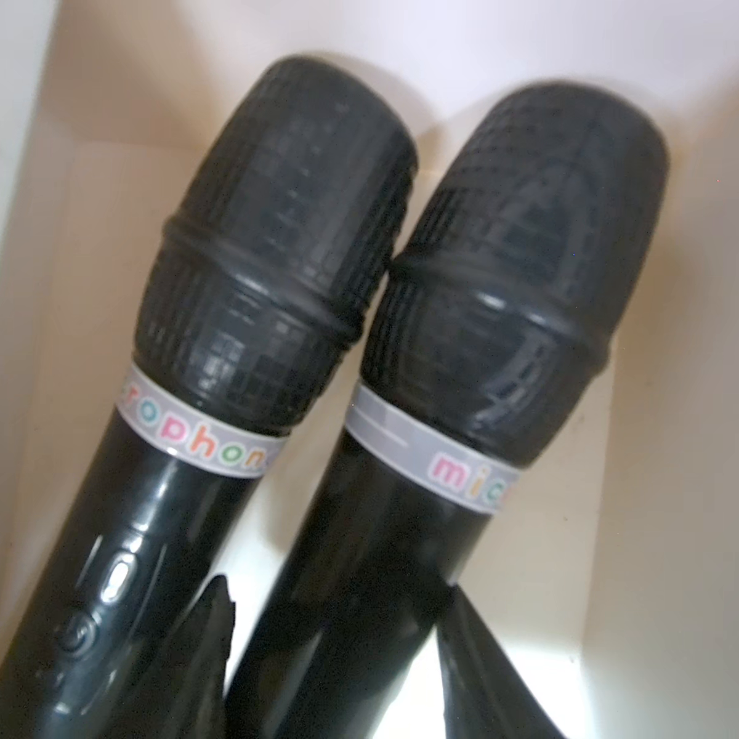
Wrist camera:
In the wrist view, how should the gripper be shifted to sit in line with the microphone @ column 581, row 170?
(A) 4.6 centimeters to the left, 8.4 centimeters up (B) 4.6 centimeters to the left, 8.4 centimeters down (C) 4.6 centimeters to the right, 8.4 centimeters up (D) 4.6 centimeters to the right, 8.4 centimeters down
C
What's the camera's distance to the microphone @ column 581, row 170?
(A) 4.1 centimeters (B) 7.8 centimeters
B
